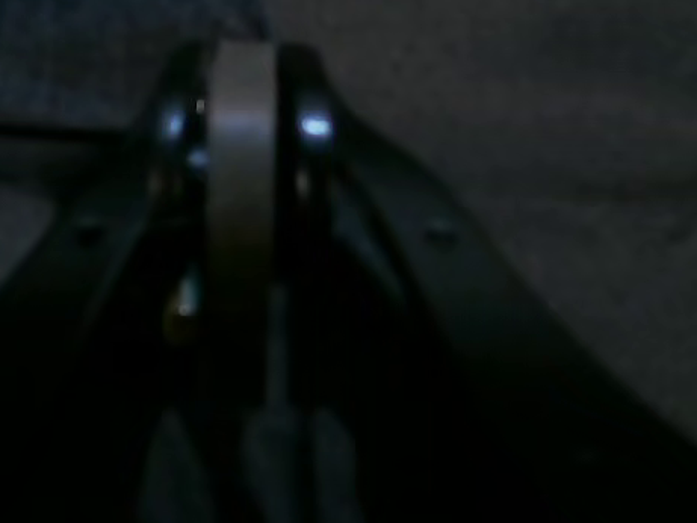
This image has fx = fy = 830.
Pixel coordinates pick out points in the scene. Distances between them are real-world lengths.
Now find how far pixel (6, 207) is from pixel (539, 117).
12.1 centimetres
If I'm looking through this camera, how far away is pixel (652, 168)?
20.8 centimetres
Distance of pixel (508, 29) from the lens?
19.2 centimetres
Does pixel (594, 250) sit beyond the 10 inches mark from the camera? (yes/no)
no
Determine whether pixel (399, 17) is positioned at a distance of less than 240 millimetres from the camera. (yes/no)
yes
